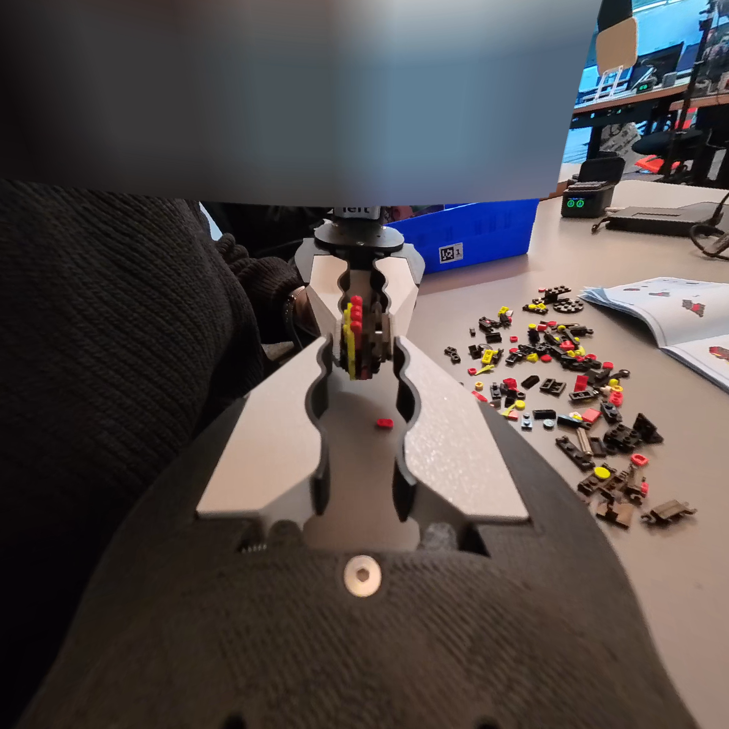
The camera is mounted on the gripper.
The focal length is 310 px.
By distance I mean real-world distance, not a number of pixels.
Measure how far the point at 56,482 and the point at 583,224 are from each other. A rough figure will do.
around 78 cm
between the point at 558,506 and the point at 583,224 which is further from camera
the point at 583,224
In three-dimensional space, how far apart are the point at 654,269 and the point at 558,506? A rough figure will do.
around 51 cm
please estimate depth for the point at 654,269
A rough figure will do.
around 40 cm
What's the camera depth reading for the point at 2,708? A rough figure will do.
around 12 cm
